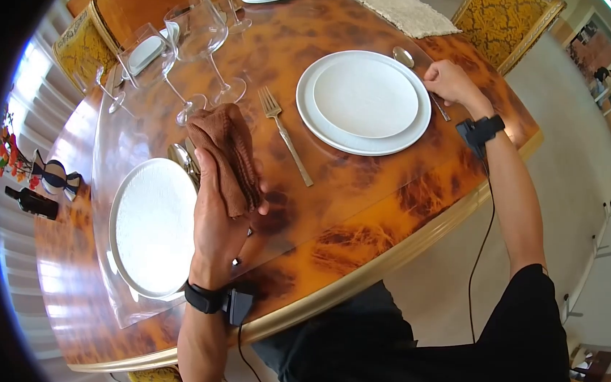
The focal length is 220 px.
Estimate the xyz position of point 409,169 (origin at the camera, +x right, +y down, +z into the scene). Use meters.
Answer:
(0.162, -0.034, 0.320)

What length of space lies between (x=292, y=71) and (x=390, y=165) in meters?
0.26

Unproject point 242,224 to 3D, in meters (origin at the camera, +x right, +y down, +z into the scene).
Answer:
(-0.078, 0.041, 0.266)

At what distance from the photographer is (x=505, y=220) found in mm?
222

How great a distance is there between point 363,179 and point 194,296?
0.28m

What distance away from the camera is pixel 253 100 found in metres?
0.38

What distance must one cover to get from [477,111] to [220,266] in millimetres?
406

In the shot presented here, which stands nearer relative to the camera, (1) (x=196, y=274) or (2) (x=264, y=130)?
(1) (x=196, y=274)

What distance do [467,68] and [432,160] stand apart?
1.040 feet

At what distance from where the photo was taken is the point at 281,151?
0.34 metres

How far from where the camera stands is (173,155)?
340 millimetres

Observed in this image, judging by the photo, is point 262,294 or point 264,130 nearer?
point 262,294

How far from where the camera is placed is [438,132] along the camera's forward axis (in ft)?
1.10

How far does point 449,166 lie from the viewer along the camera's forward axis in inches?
12.44

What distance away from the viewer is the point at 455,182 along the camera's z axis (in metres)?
0.31

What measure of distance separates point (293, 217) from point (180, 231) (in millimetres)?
182

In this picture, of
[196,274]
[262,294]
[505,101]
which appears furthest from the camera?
[505,101]

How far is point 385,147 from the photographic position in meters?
0.31

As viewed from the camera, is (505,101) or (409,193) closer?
(409,193)

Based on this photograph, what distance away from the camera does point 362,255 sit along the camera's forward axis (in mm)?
295

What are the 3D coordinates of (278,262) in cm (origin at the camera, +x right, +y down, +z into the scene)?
(-3.9, 10.1, 30.2)

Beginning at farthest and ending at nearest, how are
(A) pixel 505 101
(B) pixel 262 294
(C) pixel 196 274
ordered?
(A) pixel 505 101 > (B) pixel 262 294 > (C) pixel 196 274

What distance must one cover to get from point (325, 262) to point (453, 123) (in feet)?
1.10
